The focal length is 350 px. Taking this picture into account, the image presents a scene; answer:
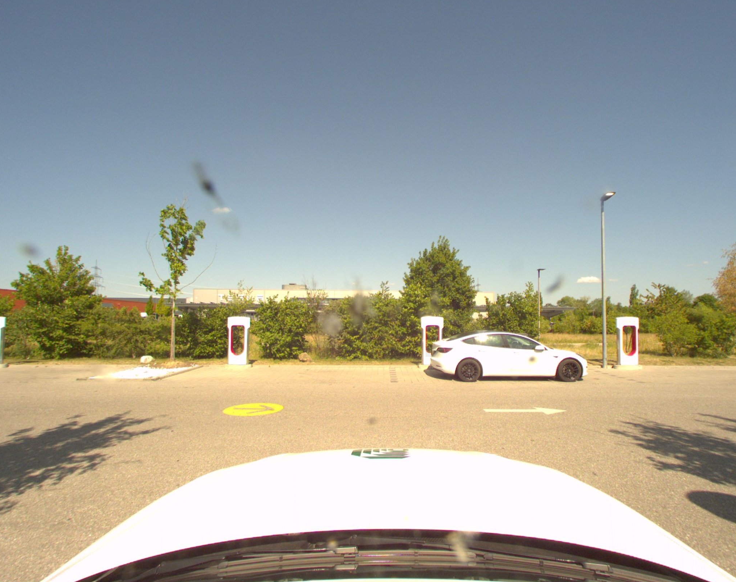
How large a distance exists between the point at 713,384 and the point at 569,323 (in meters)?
26.7

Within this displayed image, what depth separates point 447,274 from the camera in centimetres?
1727

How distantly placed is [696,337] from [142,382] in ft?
66.9

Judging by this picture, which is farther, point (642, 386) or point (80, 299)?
point (80, 299)

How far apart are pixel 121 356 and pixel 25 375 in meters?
4.64

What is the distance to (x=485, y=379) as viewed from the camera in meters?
10.2

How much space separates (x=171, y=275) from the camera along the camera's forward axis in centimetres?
1305

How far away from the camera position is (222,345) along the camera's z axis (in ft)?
48.7

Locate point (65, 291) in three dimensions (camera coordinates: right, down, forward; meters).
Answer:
(-16.36, 0.08, 19.42)

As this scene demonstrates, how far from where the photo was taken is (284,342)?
1474 cm

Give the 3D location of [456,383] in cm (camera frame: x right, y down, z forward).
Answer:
(241, 250, 938)

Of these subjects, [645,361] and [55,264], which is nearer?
[645,361]

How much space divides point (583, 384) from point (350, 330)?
28.4 ft

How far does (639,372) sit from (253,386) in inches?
479

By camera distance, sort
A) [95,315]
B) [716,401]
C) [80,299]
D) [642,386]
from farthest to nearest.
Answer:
[80,299] > [95,315] > [642,386] > [716,401]

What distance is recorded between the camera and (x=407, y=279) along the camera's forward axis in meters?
17.6

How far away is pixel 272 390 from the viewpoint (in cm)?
822

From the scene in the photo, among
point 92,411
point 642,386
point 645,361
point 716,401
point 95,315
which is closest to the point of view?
point 92,411

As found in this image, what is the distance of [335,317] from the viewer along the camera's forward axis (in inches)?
596

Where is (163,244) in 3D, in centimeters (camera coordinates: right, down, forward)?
(-748, -164, 1314)

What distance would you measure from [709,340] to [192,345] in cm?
2144

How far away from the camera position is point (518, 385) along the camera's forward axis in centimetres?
887

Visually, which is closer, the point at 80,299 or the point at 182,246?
the point at 182,246
